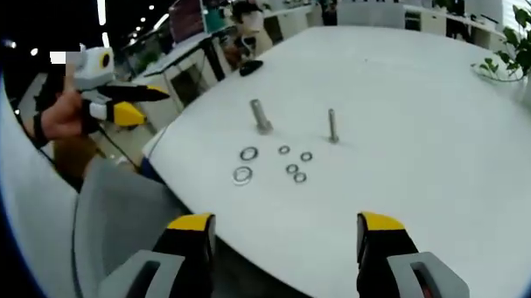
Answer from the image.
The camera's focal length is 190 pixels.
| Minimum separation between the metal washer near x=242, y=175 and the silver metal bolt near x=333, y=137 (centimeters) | 13.6 |
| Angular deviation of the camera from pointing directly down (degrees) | 48 |
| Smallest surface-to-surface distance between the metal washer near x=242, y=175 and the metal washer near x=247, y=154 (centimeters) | 1.5 |
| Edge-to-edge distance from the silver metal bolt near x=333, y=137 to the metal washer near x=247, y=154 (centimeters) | 12.7 |
